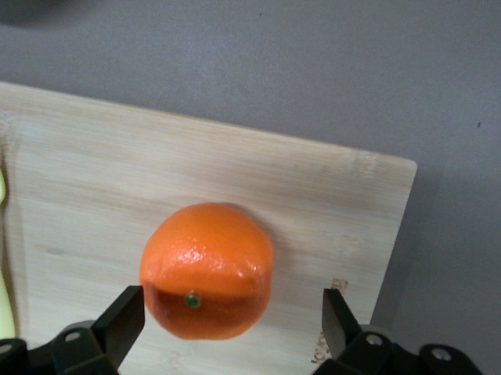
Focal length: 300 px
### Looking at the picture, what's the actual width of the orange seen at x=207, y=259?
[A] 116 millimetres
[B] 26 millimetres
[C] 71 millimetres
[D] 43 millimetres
[C] 71 millimetres

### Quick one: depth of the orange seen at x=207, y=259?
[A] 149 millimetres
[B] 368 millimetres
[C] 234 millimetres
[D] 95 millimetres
[A] 149 millimetres

